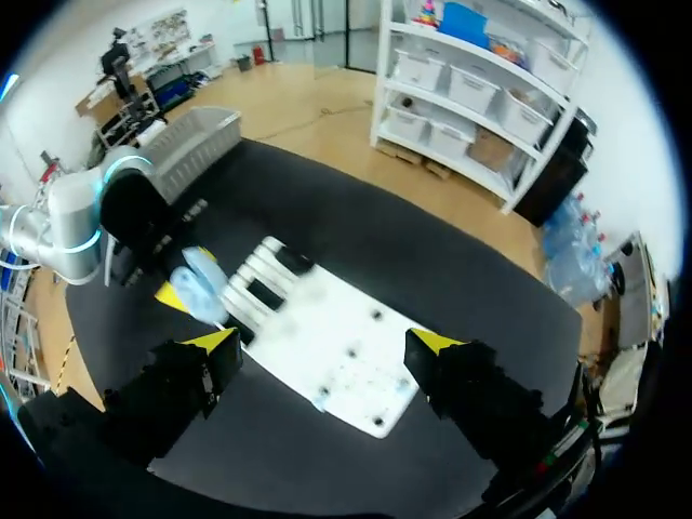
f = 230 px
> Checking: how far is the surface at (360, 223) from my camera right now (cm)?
Roughly 36.4 centimetres from the viewpoint.
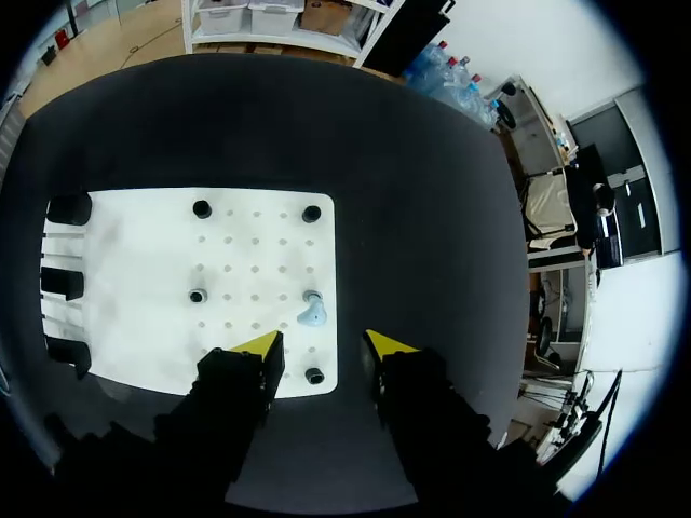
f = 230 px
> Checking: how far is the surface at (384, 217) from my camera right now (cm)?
Roughly 19.9 centimetres from the viewpoint.
